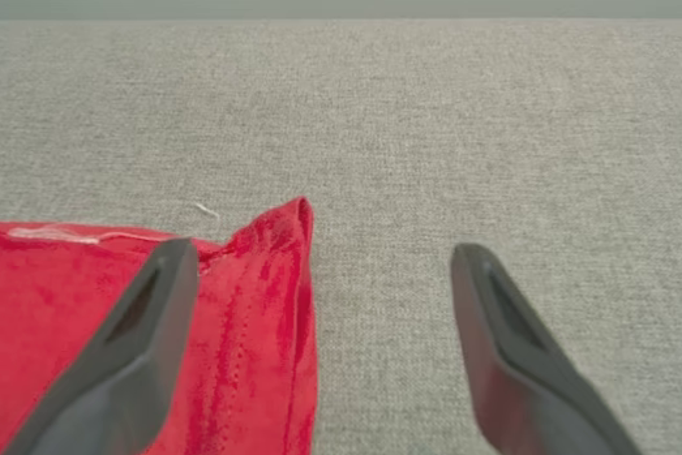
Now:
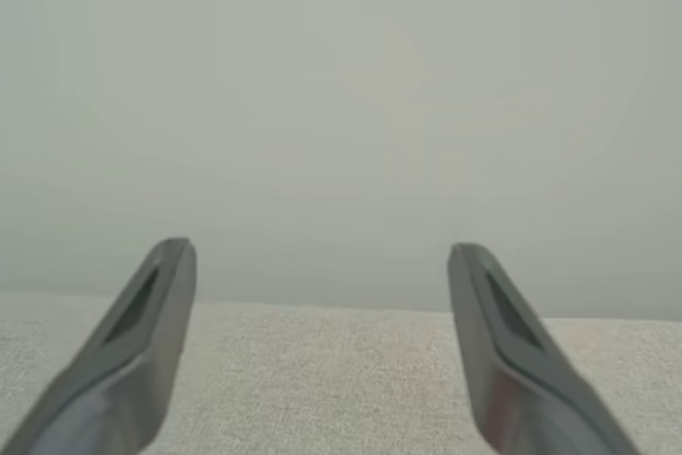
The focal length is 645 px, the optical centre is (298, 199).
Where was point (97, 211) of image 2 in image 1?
out of view
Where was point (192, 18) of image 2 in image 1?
out of view
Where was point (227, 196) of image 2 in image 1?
out of view
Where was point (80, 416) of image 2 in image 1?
on the gripper
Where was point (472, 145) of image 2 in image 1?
out of view
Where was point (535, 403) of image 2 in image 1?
on the gripper
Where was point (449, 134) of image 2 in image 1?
out of view
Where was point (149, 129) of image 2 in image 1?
out of view
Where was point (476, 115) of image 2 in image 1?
out of view
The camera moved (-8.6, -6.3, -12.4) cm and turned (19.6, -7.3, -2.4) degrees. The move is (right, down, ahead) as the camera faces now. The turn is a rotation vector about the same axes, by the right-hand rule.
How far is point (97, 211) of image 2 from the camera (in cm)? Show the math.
Same point in image 1: out of view, so can't triangulate
Depth by eye ≈ 75.2 cm
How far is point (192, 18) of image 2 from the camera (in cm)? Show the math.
Same point in image 1: out of view, so can't triangulate
Depth by eye ≈ 62.4 cm
